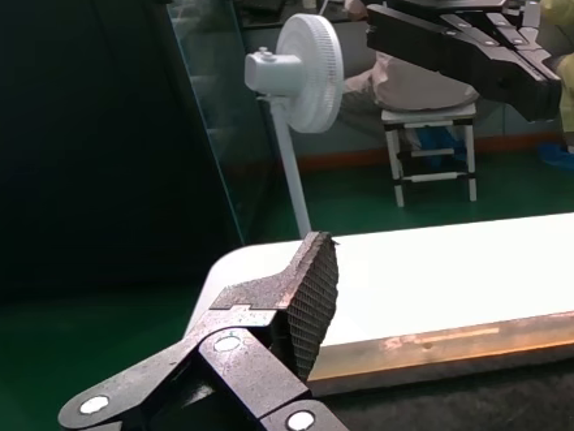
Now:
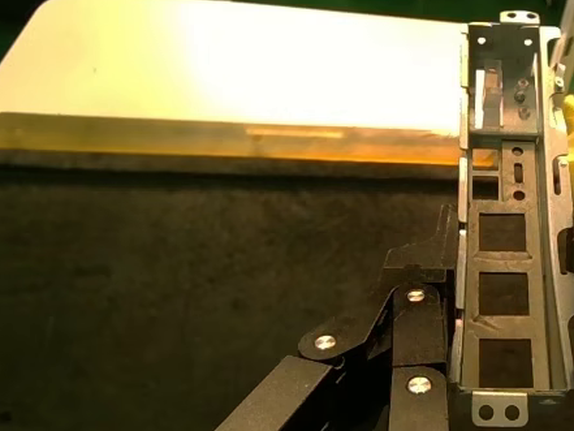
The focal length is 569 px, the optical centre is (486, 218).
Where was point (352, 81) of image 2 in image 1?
[488, 281]
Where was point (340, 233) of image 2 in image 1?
[528, 421]
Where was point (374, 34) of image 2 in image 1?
[492, 237]
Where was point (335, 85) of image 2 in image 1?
[474, 287]
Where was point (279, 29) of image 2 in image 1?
[412, 248]
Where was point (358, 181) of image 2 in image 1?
[528, 369]
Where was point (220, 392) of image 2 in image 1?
out of view
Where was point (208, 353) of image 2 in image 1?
out of view
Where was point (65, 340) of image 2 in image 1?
out of view
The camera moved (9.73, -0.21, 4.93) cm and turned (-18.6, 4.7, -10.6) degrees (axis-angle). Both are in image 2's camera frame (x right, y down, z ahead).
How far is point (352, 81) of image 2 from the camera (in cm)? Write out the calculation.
Same point in image 1: (488, 281)
Lens distortion: small
Without the rotation = (488, 281) rotated by (18.6, -4.7, 10.6) degrees = (446, 90)
Parallax in x = 446 − 352 = 94 px
Pixels from centre = 446 − 486 = -40 px
Depth = (focal length × move right − pixels from centre × move ahead) / parallax = (569 × 9.73 − (-40) × 4.93) / 94 = (5536.37 − (-197.2)) / 94 = 5733.57 / 94 = 61.0 cm
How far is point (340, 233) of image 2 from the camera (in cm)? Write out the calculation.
Same point in image 1: (528, 421)
Lens distortion: small
Without the rotation = (528, 421) rotated by (18.6, -4.7, 10.6) degrees = (461, 229)
Parallax in x = 461 − 340 = 121 px
Pixels from centre = 461 − 486 = -25 px
Depth = (focal length × move right − pixels from centre × move ahead) / parallax = (569 × 9.73 − (-25) × 4.93) / 121 = (5536.37 − (-123.25)) / 121 = 5659.62 / 121 = 46.8 cm
